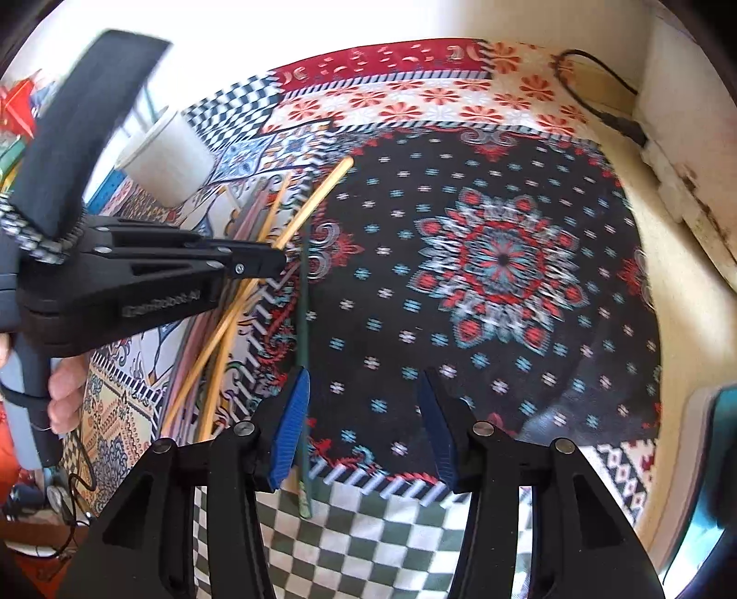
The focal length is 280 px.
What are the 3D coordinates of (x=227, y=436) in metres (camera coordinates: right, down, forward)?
(-0.038, 0.038, 0.069)

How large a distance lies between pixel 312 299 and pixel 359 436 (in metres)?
0.082

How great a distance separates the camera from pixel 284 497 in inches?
4.99

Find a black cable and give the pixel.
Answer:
(627, 127)

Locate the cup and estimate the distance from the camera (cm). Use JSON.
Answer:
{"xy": [166, 156], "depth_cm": 19.9}

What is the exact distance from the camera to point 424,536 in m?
0.103

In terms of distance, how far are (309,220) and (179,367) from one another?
0.466 ft

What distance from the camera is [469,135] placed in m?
0.185

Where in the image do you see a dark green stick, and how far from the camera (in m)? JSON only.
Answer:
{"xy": [304, 322], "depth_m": 0.162}

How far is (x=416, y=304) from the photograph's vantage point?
14.9 cm

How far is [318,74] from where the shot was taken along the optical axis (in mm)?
251

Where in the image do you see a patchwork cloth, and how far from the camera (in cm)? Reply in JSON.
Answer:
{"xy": [497, 258], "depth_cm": 14.6}

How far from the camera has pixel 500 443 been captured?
0.067 meters

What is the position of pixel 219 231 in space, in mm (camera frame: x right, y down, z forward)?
(-119, -61, 213)

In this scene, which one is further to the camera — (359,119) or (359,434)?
(359,119)

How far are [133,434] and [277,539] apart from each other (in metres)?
0.158

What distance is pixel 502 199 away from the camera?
0.158 metres

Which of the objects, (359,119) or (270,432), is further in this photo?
(359,119)

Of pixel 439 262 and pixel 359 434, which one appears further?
pixel 439 262

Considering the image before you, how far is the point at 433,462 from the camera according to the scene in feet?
0.386

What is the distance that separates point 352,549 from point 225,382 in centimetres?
12.5
